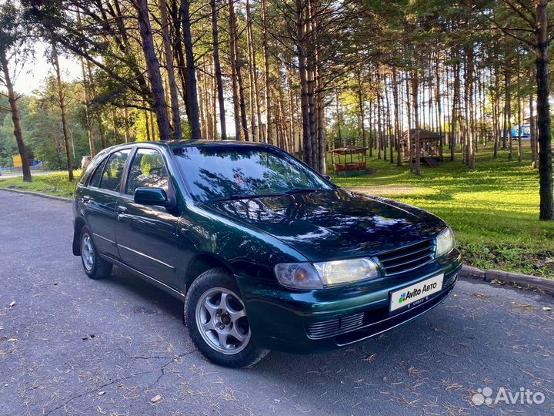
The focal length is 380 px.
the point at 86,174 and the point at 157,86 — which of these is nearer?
the point at 86,174

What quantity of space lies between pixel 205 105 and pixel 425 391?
104ft

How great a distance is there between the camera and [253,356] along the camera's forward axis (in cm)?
273

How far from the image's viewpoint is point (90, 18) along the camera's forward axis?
586 inches

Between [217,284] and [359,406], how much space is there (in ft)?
4.09

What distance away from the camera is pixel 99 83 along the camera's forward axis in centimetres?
1502

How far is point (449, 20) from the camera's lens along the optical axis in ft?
27.8

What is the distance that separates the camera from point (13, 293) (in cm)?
464

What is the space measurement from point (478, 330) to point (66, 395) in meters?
3.27

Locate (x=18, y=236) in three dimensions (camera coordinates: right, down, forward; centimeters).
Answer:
(-543, 61, 803)

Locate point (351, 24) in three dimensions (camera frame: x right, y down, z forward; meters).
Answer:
(2.25, -5.56, 11.57)

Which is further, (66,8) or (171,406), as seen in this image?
(66,8)

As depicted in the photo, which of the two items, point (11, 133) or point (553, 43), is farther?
point (11, 133)

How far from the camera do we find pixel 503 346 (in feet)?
9.98

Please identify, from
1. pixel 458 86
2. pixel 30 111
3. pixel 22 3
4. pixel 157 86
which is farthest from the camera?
pixel 30 111

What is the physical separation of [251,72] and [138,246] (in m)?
16.8

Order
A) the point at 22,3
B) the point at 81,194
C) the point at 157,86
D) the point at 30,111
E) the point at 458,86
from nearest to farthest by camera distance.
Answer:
the point at 81,194 → the point at 157,86 → the point at 22,3 → the point at 458,86 → the point at 30,111

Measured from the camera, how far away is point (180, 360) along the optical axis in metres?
2.99

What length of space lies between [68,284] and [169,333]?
7.25ft

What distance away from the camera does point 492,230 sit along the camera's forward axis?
7.20 meters

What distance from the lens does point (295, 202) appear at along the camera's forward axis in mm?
3305

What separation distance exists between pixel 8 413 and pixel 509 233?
749 centimetres

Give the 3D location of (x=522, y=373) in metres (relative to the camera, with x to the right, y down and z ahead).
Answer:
(1.72, 1.16, 2.68)
